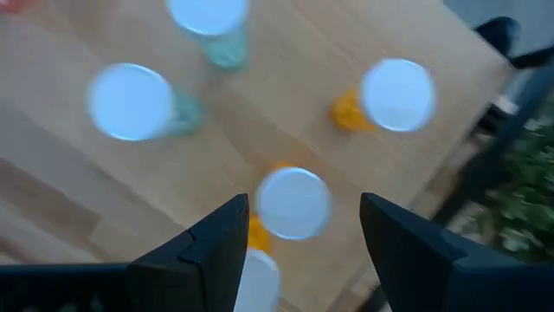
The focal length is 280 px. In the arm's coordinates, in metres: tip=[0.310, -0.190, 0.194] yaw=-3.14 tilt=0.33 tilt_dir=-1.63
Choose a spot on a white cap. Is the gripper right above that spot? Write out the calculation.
White cap: at (396, 96)
Going straight down, the gripper lands at: (309, 204)
Error right in the image ≈ 0.030 m
Error up in the image ≈ 0.041 m
Image right, in the arm's axes = (cos(yaw), sin(yaw)) = (cos(-3.14), sin(-3.14)) = (-1.000, -0.002)
Image up, in the arm's axes = (-sin(yaw), cos(yaw)) = (0.002, -1.000)
Move = error right × image right + error up × image up = 0.030 × (-1.000, -0.002) + 0.041 × (0.002, -1.000) = (-0.030, -0.041) m
Target = tip + move = (0.310, -0.190) + (-0.030, -0.041) = (0.280, -0.231) m
Distance to move = √((-0.030)² + (-0.041)²) = 0.051 m
Lined up (within 0.02 m)? 0.051 ≥ 0.02, so no
